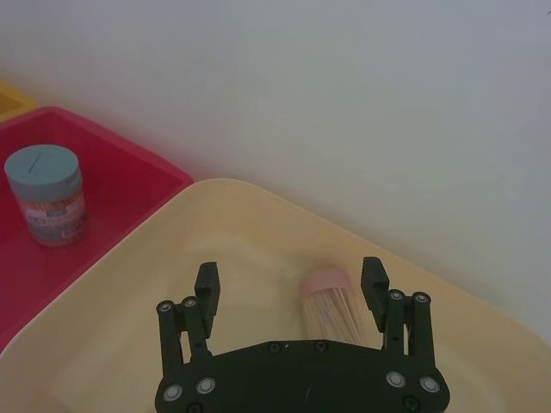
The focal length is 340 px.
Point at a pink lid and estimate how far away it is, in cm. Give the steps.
Location: (324, 279)
Endpoints: (301, 286), (346, 276)
Span in the image = √((346 − 301)² + (286 − 276)²) = 46 px
Physical span ≈ 4.5 cm
Distance = focal length × physical span / span in the image = 340 × 4.5 / 46 = 33.3 cm
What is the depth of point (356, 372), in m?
0.10
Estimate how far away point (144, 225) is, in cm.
25.1
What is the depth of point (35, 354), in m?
0.19
